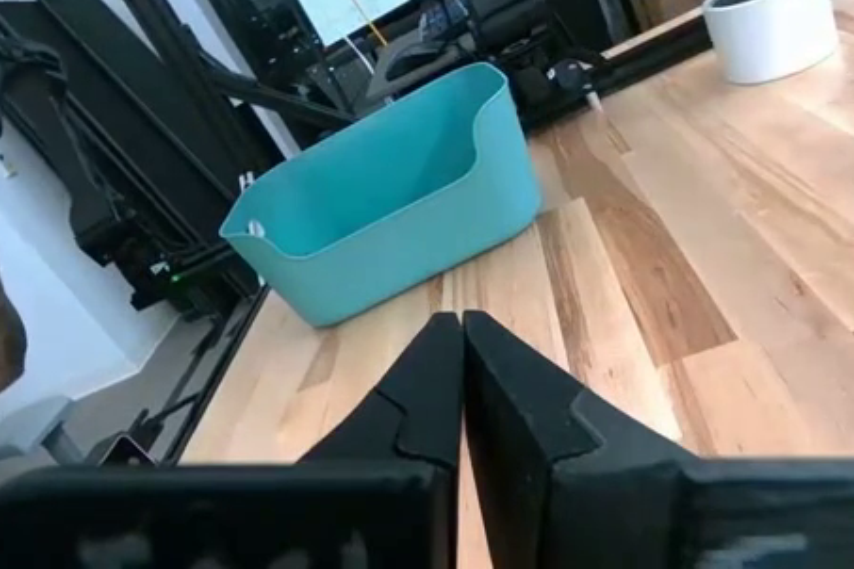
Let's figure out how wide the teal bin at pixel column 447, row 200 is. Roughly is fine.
242mm.

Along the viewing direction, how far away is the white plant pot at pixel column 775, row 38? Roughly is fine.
513mm.

